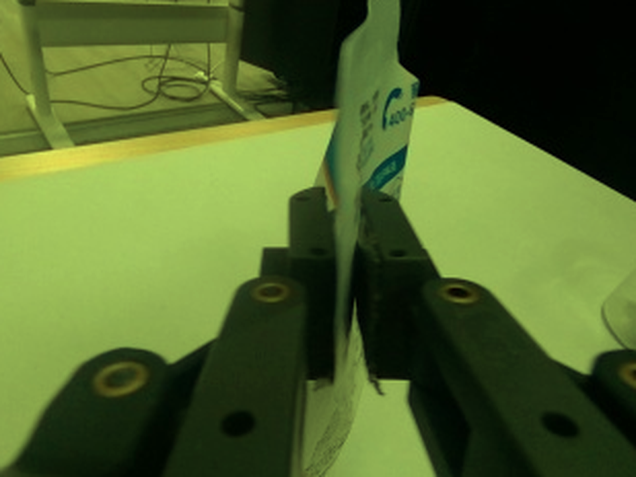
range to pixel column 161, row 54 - 2176 mm
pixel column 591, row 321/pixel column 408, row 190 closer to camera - pixel column 591, row 321
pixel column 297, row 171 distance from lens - 403 mm
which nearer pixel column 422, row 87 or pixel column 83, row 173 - pixel column 83, row 173
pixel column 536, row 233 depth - 415 mm
